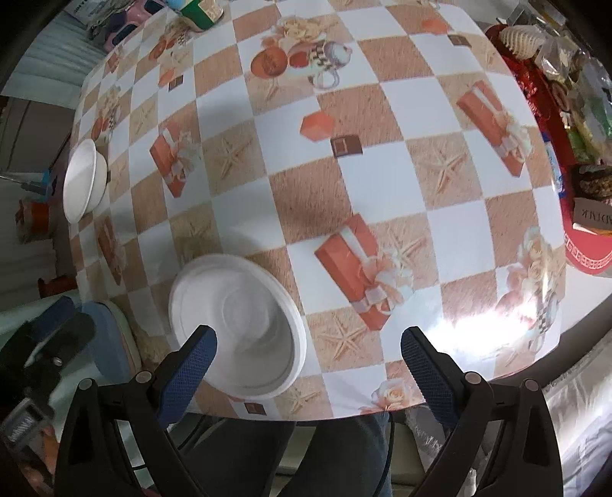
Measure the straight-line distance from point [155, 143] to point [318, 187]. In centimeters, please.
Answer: Around 22.4 centimeters.
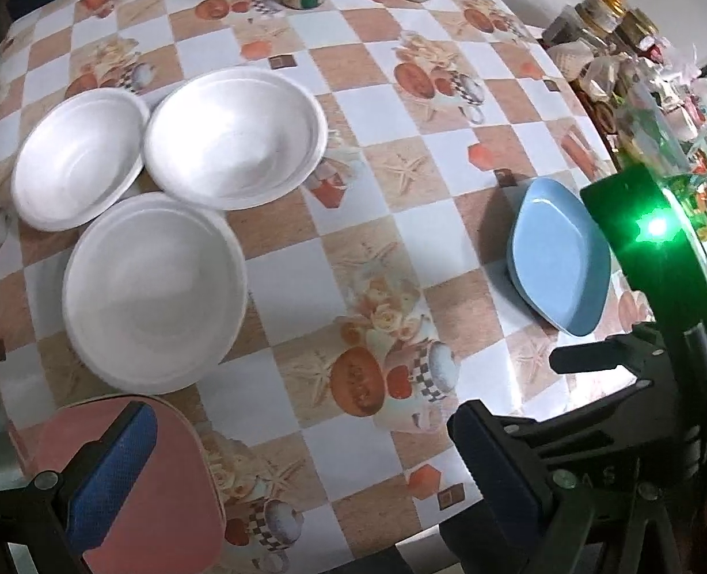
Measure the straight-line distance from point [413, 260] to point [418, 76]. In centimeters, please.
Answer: Around 21.2 centimeters.
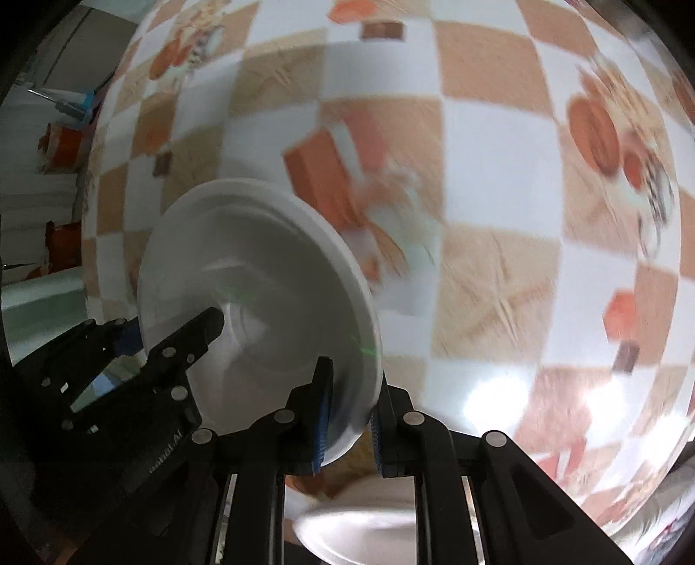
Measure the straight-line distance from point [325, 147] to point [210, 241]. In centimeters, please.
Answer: Around 7.5 centimeters.
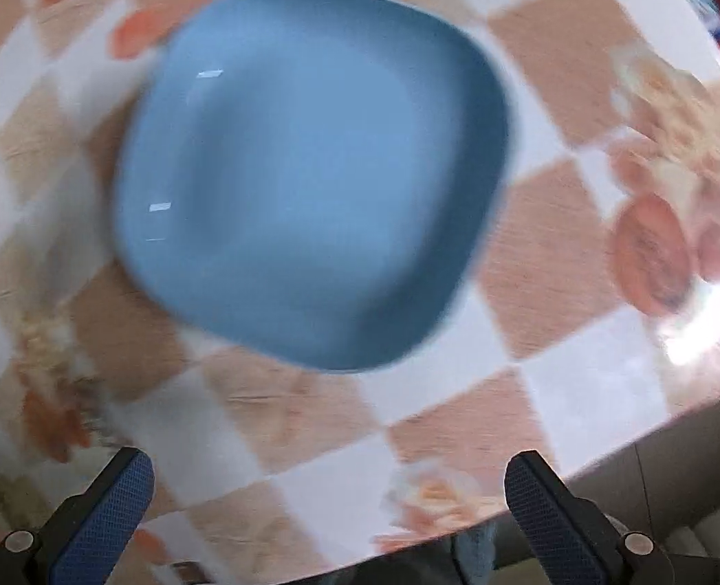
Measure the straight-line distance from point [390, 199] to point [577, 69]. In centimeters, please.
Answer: Around 11.1 centimeters.
